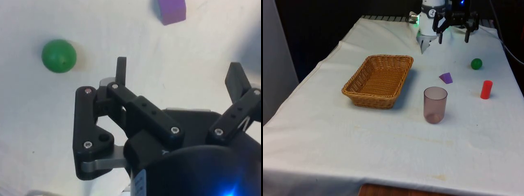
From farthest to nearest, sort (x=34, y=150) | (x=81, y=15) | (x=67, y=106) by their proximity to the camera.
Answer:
(x=34, y=150) → (x=67, y=106) → (x=81, y=15)

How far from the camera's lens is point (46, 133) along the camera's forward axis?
1.686 feet

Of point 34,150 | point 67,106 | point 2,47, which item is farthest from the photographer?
point 34,150

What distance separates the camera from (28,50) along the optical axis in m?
0.412

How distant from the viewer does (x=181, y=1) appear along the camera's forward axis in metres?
0.335

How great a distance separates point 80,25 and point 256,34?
233mm

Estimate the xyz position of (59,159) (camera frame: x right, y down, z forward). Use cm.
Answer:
(-13.5, 11.9, 55.8)

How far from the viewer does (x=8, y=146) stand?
537 millimetres

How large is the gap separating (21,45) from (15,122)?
153mm

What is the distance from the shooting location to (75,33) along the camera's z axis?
39.4 centimetres

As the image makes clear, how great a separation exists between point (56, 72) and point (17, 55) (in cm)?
7.5

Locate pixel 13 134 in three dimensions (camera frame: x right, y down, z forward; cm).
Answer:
(-20.5, 6.4, 51.7)

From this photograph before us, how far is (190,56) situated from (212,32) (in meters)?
0.045

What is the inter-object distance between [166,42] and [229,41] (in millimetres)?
85

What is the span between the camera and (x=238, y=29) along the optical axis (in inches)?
15.25

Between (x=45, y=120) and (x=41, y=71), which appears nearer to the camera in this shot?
(x=41, y=71)

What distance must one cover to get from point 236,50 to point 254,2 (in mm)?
67

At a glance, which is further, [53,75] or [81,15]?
[53,75]

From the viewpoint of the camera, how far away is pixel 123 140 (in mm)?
521

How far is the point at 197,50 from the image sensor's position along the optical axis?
0.407 m

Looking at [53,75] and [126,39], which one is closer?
[126,39]

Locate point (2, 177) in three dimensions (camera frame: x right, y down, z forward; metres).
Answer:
(-0.260, 0.161, 0.594)

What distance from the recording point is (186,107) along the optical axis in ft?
1.545
